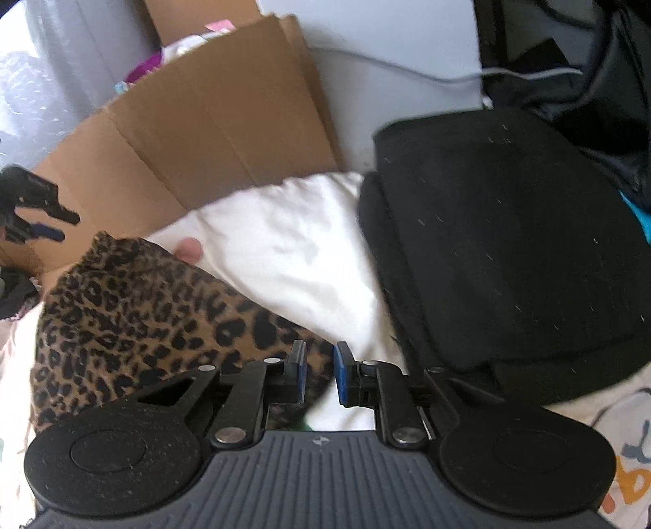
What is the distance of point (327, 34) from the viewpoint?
0.247m

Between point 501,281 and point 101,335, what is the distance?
14.35 inches

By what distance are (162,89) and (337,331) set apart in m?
0.303

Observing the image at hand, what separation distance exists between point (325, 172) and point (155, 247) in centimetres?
23.3

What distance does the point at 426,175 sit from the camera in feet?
0.778

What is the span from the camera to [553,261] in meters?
0.158

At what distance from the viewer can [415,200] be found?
9.05 inches

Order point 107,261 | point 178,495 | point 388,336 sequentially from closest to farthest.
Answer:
point 178,495 → point 388,336 → point 107,261

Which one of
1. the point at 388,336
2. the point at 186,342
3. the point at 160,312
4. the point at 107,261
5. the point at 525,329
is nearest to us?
the point at 525,329

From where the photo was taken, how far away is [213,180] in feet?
1.221

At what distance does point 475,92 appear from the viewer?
29.3 cm

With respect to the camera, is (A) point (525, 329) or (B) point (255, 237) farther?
(B) point (255, 237)

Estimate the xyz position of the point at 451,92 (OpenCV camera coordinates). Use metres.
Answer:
(0.157, -0.221, 0.294)

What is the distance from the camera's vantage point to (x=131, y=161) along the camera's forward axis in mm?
334

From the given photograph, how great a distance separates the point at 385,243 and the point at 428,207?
0.044m

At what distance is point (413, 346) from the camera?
183 mm

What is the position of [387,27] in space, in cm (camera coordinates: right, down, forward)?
(7.1, -26.9, 24.0)

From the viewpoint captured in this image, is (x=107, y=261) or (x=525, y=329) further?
(x=107, y=261)

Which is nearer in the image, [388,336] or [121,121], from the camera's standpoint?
[388,336]

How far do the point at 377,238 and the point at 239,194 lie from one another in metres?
0.195

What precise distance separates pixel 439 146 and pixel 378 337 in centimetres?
19.1

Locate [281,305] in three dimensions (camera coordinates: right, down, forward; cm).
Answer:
(-3.3, 2.5, 24.3)

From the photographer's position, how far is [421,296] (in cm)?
19.0
